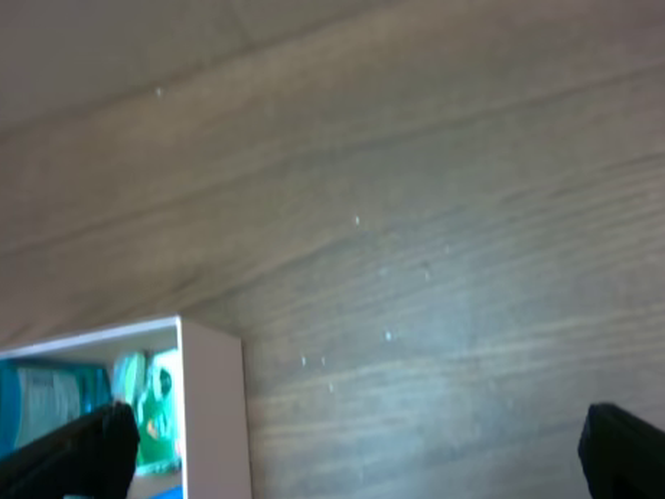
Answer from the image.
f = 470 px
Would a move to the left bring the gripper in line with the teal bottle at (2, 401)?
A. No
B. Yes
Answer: B. Yes
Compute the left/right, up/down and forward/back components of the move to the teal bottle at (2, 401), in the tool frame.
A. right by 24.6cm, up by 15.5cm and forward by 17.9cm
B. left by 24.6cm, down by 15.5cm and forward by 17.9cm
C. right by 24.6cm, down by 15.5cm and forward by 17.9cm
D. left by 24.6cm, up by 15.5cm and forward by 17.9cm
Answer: B. left by 24.6cm, down by 15.5cm and forward by 17.9cm
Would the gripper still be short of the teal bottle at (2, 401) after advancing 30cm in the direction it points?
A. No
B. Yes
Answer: A. No
